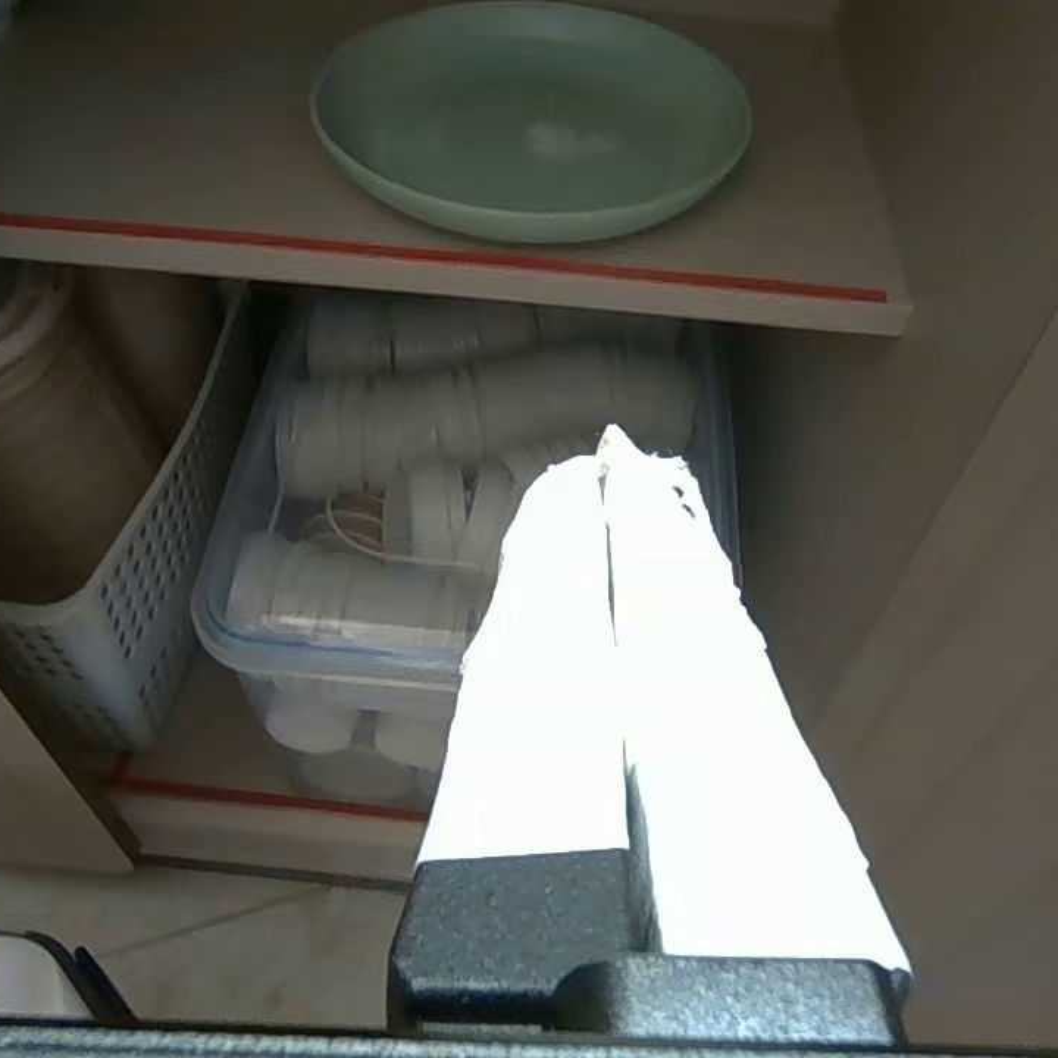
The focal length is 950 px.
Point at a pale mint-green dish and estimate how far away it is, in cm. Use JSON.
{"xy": [538, 122], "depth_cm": 46.5}
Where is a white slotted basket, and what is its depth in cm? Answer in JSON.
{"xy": [100, 644], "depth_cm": 58.6}
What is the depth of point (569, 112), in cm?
47.2
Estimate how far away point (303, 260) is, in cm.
39.5
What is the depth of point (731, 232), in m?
0.41
